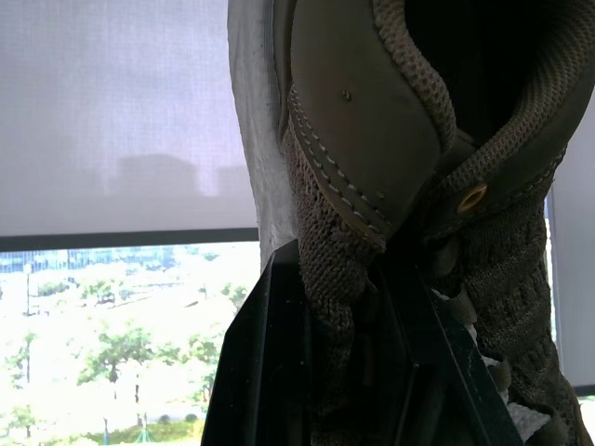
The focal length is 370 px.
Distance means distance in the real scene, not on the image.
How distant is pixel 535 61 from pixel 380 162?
0.110 ft

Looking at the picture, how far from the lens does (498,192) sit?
0.226 ft

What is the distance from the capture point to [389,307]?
6.7cm

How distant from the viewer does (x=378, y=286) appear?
0.072 m

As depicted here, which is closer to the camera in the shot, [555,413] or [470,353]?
[470,353]

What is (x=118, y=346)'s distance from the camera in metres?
0.823

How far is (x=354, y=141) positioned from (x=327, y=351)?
0.039 meters

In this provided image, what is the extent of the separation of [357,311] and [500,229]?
3.6 cm

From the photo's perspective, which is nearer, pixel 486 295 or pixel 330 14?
pixel 330 14

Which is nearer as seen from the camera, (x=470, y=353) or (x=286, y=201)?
(x=470, y=353)

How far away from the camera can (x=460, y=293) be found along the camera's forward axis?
0.258ft

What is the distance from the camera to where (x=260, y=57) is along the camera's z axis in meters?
0.093

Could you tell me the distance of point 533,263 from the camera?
0.084m

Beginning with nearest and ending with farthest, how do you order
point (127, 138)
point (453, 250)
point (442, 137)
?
point (442, 137)
point (453, 250)
point (127, 138)

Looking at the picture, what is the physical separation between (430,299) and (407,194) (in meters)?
0.022

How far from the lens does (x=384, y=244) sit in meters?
0.064

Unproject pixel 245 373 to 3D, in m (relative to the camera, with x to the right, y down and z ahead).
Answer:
(-0.009, 0.025, 0.060)

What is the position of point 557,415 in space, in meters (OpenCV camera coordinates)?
(0.066, 0.050, 0.092)

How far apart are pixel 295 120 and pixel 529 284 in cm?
6.8

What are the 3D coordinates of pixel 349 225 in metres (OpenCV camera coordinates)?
(0.008, 0.001, 0.063)

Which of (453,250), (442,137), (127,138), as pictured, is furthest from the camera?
(127,138)

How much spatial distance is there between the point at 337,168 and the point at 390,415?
47mm

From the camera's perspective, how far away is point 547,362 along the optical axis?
93 millimetres
